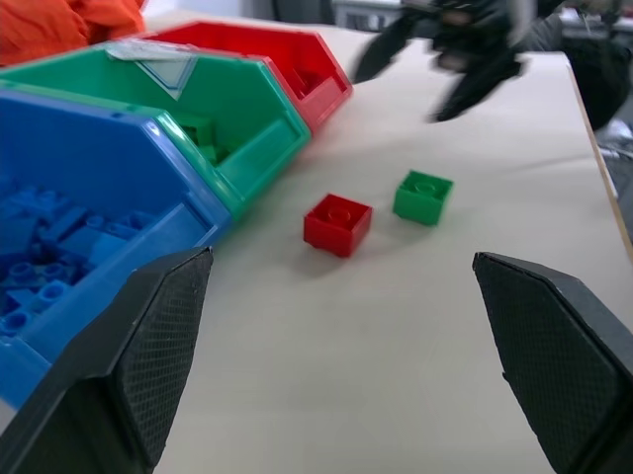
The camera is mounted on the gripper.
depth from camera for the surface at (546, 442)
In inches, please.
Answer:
About 2.8 in.
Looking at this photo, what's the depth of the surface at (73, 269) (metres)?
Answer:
About 0.186 m.
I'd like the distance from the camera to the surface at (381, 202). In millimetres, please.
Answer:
About 265 mm.
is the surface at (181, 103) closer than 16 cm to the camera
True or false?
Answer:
False.
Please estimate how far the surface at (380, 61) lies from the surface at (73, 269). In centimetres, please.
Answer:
About 25.9 cm.
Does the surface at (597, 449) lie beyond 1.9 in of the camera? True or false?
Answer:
True.
